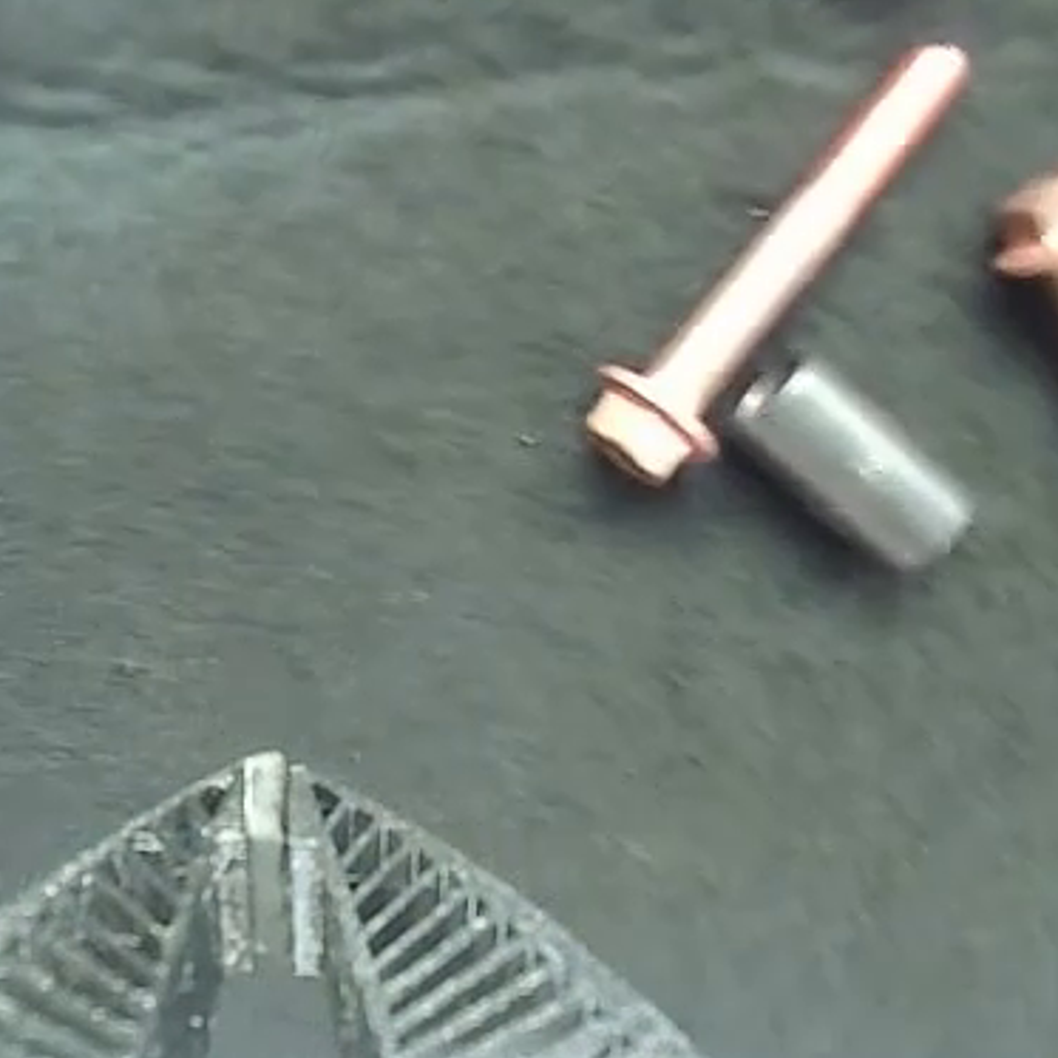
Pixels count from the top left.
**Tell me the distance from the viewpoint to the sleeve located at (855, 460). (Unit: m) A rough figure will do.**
About 0.19 m.

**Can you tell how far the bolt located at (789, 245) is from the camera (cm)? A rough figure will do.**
The camera is 18 cm from the bolt located at (789, 245).

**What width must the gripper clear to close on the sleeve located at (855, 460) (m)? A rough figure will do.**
About 0.02 m across.

